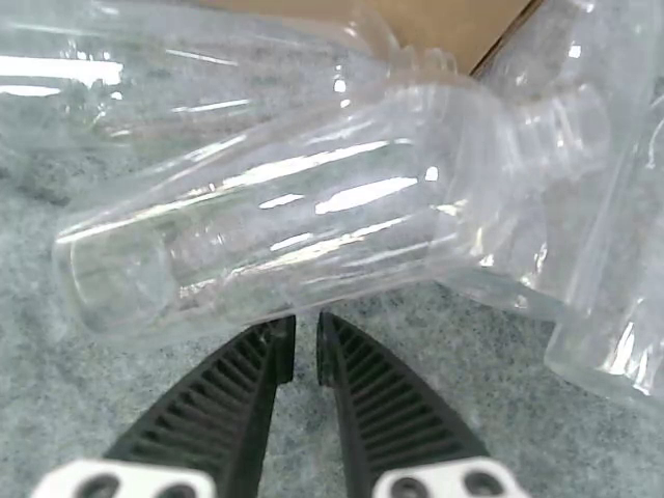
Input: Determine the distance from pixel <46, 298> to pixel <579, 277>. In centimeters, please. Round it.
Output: 16
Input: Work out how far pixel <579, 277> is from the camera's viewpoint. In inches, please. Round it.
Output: 6
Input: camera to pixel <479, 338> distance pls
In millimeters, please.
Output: 142
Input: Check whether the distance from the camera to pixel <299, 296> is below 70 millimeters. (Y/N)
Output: N
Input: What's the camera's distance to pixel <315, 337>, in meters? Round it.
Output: 0.14
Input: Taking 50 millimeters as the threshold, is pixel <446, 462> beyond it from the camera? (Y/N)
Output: Y
